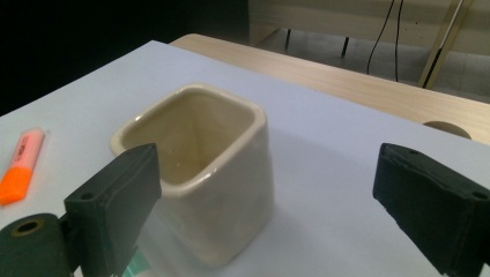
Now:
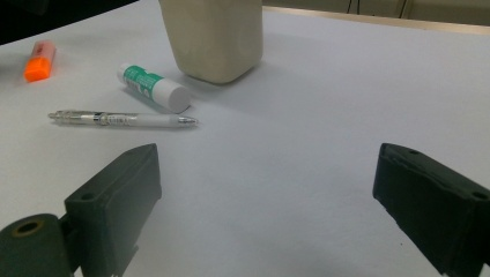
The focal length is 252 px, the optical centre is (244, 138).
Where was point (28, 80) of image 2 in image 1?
[2, 203]
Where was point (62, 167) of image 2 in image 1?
out of view
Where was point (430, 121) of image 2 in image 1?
out of view
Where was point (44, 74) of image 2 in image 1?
[19, 196]
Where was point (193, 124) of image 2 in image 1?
out of view
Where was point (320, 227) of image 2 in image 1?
out of view
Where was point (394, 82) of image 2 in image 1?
out of view
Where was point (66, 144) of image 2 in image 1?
out of view
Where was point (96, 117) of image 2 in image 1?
out of view
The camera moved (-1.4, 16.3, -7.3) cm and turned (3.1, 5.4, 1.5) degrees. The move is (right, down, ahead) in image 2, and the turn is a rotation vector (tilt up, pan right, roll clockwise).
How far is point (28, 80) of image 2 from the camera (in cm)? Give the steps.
In image 1: (2, 203)
Lens distortion: small
Corrected for the turn = (2, 203) rotated by (-3.1, -5.4, -1.5) degrees = (-51, 233)
Shift in y = 233 - 80 = 153 px
Pixels from centre = 233 - 138 = 95 px
Depth = (focal length × move down - pixels from centre × move ahead) / shift = (252 × 16.3 - 95 × (-7.3)) / 153 = (4107.6 - (-693.5)) / 153 = 4801.1 / 153 = 31.4 cm
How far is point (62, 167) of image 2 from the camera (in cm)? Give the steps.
In image 1: out of view, so can't triangulate
Depth by eye ≈ 19.2 cm
